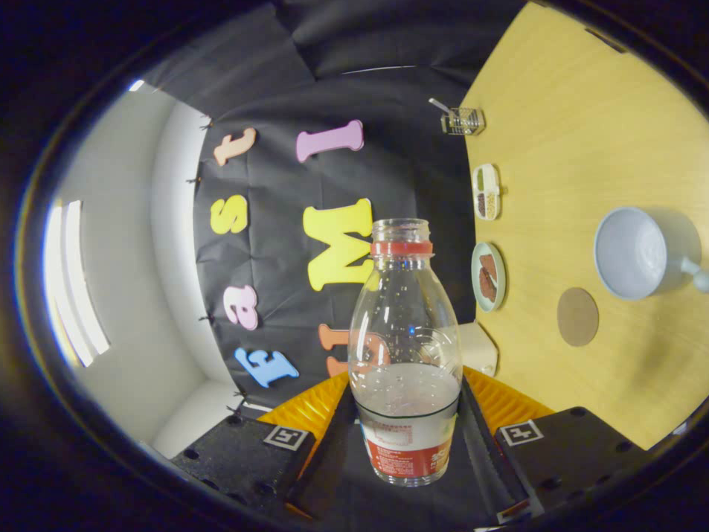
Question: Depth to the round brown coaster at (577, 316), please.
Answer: 0.209 metres

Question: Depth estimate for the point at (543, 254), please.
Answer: 0.304 metres

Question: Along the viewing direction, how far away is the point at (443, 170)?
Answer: 0.736 metres

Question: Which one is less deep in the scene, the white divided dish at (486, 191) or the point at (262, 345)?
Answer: The white divided dish at (486, 191)

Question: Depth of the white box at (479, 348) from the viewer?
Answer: 0.512 metres

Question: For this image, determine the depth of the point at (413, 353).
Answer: 0.093 metres

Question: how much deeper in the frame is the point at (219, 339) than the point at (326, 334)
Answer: 0.240 metres

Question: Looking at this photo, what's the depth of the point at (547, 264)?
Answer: 0.291 metres

